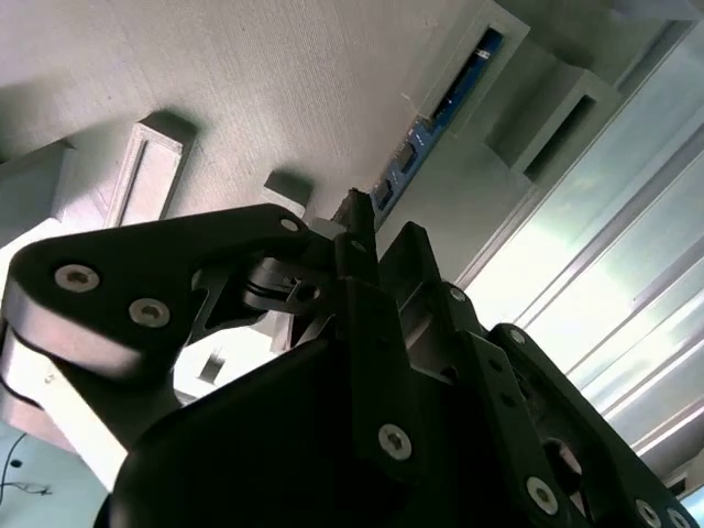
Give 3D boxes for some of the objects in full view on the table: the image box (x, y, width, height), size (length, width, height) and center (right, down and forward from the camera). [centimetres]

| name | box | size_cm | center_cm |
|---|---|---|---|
| gray rectangular block | [486, 59, 132, 123] | [3.4, 1.7, 2.6] | [6.4, -4.8, 14.4] |

